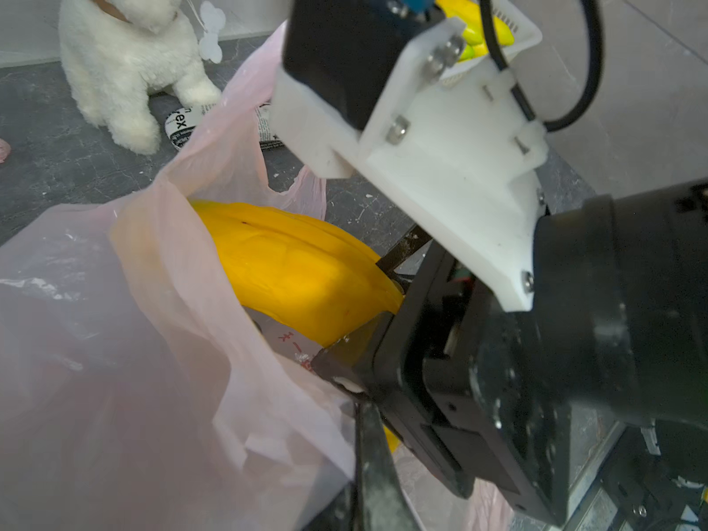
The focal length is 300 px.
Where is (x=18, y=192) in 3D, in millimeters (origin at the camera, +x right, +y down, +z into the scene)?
(-337, -69, 298)

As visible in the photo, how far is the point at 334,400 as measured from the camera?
0.082 m

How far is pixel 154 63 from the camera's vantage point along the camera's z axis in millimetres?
304

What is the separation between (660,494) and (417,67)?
0.472m

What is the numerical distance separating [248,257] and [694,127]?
2.160ft

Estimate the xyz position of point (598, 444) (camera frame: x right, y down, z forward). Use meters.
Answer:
(0.266, 0.181, 0.325)

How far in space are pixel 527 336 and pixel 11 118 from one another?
0.525m

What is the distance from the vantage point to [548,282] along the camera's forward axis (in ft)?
0.238

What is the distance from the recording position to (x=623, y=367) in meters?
0.067

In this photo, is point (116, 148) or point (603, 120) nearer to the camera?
point (116, 148)

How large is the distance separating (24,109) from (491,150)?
1.671ft

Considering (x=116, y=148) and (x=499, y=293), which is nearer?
(x=499, y=293)

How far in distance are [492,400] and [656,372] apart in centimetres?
3.4

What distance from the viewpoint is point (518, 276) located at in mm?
71

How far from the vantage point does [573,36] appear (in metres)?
0.498

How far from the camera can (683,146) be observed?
0.445 m

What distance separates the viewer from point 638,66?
448 mm

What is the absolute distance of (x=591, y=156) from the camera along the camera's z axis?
0.546 m

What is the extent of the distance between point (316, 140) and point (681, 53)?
2.104 ft

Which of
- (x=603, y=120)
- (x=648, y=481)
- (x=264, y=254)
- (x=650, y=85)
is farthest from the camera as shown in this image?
(x=603, y=120)

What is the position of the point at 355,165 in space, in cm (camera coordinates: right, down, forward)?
(0.0, -2.2, 6.8)

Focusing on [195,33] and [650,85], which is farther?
[650,85]

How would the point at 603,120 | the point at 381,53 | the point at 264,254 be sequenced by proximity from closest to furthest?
the point at 381,53
the point at 264,254
the point at 603,120
